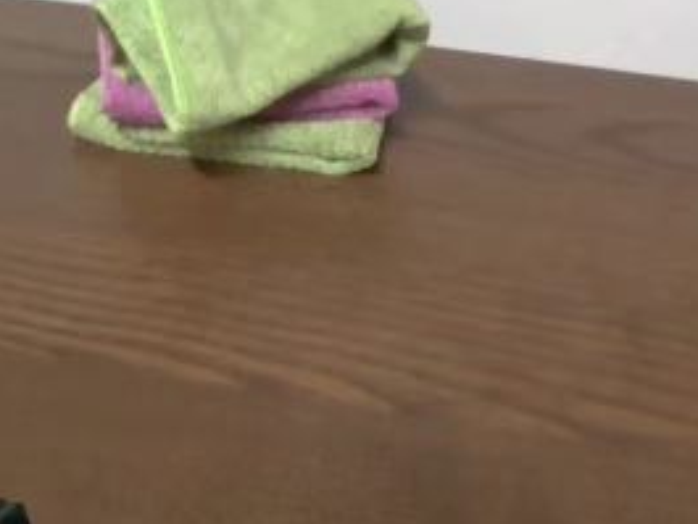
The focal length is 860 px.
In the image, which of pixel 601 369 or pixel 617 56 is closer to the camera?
pixel 601 369

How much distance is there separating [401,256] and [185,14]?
0.159 metres

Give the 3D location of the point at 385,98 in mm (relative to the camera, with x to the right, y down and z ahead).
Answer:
(21, -89, 467)

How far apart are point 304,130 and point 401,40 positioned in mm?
76

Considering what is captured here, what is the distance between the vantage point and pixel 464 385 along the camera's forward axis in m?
0.344

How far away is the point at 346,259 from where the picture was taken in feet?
1.345

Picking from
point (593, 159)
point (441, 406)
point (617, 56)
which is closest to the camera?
point (441, 406)

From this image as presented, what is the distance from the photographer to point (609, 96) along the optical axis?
0.567 m

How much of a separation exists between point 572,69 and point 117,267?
35.8cm

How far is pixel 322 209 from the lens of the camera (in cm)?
44.3

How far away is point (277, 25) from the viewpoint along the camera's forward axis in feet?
1.477

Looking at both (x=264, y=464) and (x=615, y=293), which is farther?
(x=615, y=293)

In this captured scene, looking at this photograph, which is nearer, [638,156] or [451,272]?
[451,272]

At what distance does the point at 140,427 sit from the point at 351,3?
10.13 inches

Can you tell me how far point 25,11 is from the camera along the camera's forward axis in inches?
25.53

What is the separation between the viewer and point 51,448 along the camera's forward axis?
12.44 inches

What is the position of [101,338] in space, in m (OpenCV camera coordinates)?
(-0.101, 0.031, 0.363)

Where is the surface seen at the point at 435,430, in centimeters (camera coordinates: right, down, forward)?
(3.4, 6.4, 32.4)

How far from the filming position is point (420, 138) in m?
0.509

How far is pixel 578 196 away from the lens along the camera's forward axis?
1.516 ft

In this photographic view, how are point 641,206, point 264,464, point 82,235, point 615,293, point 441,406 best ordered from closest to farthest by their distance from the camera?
1. point 264,464
2. point 441,406
3. point 615,293
4. point 82,235
5. point 641,206

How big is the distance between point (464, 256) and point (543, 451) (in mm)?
123

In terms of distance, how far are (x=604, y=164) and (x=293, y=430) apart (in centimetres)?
26.6
